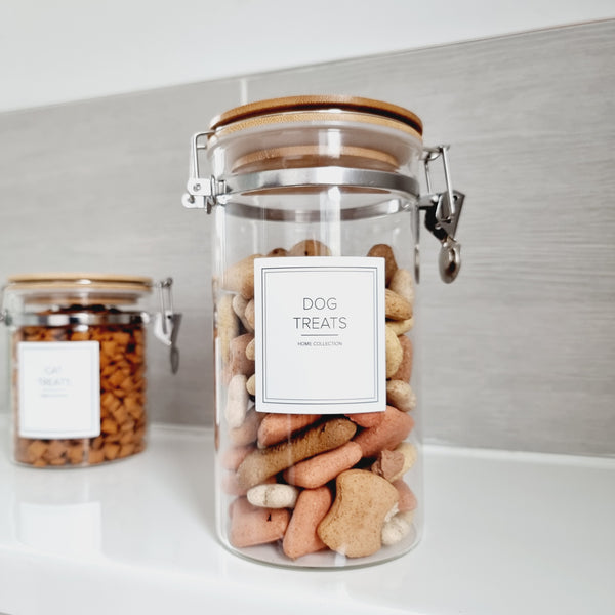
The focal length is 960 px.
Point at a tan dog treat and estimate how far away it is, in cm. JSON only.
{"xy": [294, 451], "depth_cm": 43.0}
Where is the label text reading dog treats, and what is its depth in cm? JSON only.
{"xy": [320, 334], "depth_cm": 42.4}
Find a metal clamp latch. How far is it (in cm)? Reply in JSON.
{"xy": [443, 215], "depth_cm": 48.0}
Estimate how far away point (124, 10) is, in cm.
66.4
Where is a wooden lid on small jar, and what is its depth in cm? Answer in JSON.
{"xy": [80, 287], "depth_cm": 59.9}
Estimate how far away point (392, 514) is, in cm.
43.9
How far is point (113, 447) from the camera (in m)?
0.604
